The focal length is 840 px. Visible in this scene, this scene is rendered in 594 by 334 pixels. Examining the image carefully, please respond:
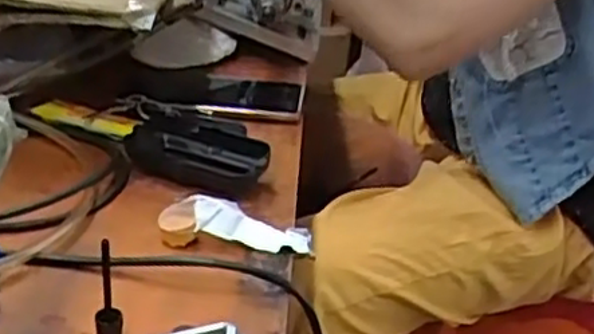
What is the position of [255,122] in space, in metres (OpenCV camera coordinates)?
(-0.037, -0.039, 0.741)

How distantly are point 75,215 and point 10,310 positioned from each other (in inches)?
4.05

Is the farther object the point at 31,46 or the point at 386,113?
the point at 386,113

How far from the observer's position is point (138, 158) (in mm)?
653

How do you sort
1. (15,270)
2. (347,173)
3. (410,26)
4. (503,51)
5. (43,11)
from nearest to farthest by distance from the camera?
(15,270) → (43,11) → (410,26) → (503,51) → (347,173)

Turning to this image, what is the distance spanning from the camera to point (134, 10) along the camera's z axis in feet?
1.974

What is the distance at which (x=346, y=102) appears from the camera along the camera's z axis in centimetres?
123.5

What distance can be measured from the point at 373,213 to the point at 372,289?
0.098 meters

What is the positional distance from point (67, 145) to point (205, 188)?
0.139 m

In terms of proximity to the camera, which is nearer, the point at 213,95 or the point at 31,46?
the point at 31,46

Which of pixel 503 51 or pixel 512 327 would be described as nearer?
pixel 503 51

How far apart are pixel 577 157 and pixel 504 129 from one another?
75 mm

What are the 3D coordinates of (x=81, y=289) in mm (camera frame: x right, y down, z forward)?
(-130, 74, 499)

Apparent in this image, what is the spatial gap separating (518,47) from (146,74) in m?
0.370

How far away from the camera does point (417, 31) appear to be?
28.53 inches

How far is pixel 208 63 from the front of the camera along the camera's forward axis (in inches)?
34.09

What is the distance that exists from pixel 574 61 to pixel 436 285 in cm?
24.3

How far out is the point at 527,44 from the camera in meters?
0.818

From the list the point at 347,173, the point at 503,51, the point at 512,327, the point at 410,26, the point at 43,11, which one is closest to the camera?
the point at 43,11

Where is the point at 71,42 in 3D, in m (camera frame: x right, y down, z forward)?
(-0.206, -0.114, 0.758)

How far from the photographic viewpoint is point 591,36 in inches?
30.95

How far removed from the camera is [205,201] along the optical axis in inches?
21.71

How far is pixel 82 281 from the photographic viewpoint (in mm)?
507
